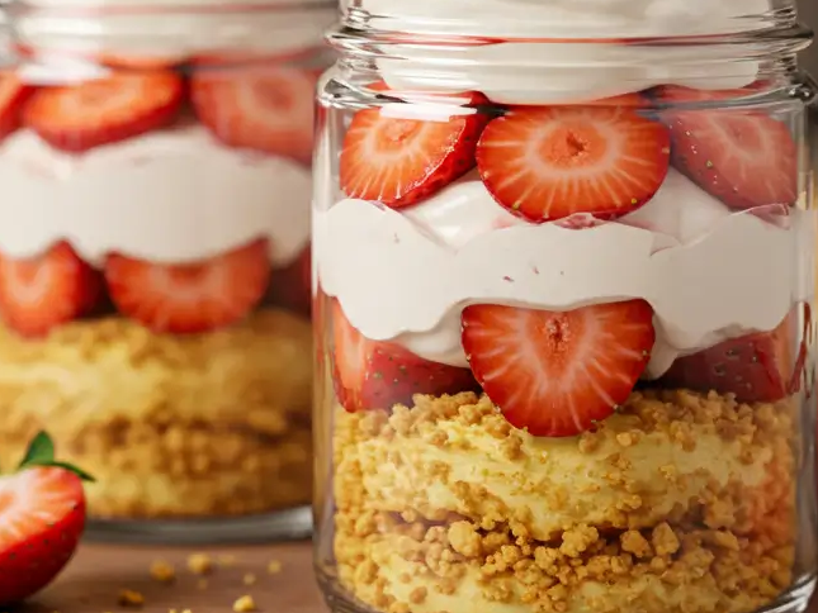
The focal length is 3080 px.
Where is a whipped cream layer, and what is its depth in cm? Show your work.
Position in the image: (562, 266)
Edges: (316, 266), (807, 266)
Apparent size = 807 - 316 = 491 px
Real size: about 7.6 cm
Depth = focal length * real size / apparent size = 3080 * 7.6 / 491 = 47.7 cm
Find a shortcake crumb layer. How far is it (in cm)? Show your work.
Position in the image: (548, 546)
Edges: (337, 519), (793, 514)
Apparent size = sqrt((793 - 337)^2 + (519 - 514)^2) = 456 px
Real size: about 7.1 cm
Depth = focal length * real size / apparent size = 3080 * 7.1 / 456 = 48.0 cm
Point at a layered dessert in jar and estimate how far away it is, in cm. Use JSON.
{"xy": [567, 259], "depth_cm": 47.1}
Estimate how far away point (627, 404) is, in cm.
47.5
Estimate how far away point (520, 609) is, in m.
0.480
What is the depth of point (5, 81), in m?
0.578
